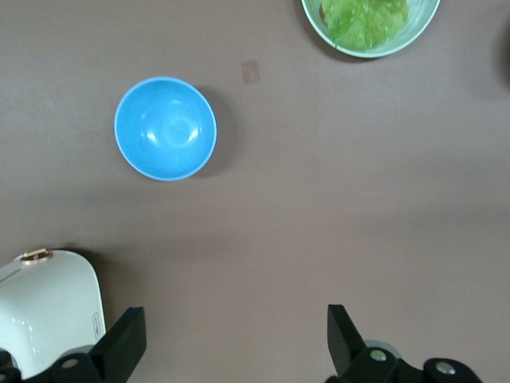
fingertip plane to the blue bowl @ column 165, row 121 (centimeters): 30.3
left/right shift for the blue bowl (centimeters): 12.6 to the left
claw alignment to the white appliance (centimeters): 25.0 to the left; 10.9 down
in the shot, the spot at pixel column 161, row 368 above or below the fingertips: below
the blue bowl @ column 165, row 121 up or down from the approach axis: up
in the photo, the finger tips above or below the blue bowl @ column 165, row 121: below
